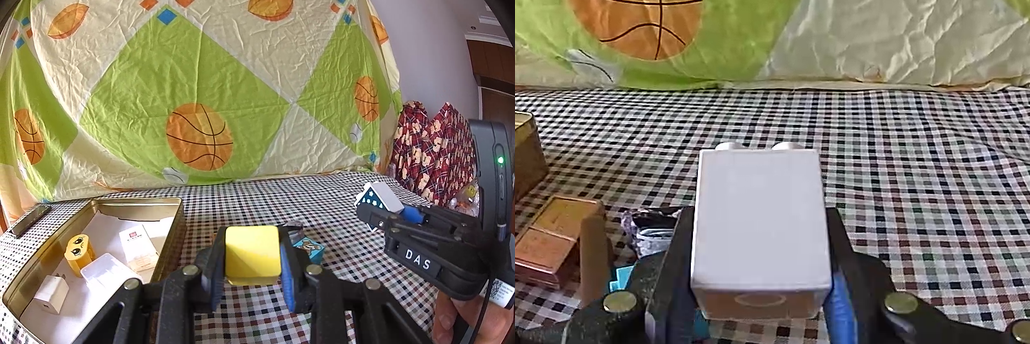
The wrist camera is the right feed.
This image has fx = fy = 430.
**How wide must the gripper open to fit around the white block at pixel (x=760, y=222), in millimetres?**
Approximately 31 millimetres.

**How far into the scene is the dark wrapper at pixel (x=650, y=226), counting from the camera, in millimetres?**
Approximately 225 millimetres.

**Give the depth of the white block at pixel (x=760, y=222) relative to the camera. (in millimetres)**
Approximately 97 millimetres.

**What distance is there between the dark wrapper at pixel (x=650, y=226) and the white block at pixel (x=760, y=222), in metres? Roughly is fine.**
Approximately 0.15 metres.

